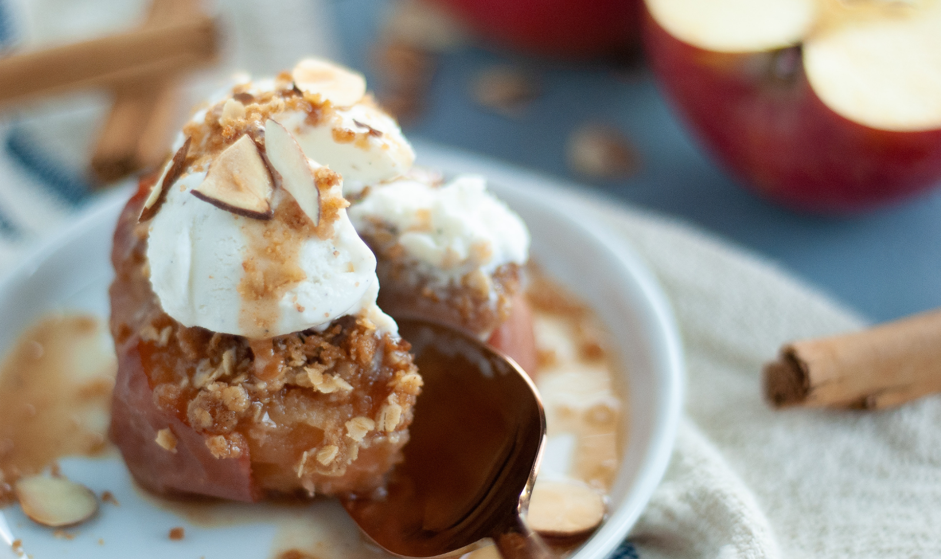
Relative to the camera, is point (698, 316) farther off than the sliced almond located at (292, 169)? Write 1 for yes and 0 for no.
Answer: 1
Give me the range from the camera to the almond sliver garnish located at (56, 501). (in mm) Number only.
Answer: 258
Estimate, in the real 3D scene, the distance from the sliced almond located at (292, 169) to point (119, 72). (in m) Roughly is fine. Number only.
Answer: 0.16
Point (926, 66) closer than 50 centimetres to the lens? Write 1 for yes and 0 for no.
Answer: 1
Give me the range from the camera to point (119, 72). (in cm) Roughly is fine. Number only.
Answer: 38
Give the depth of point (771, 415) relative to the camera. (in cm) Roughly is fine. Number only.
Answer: 30
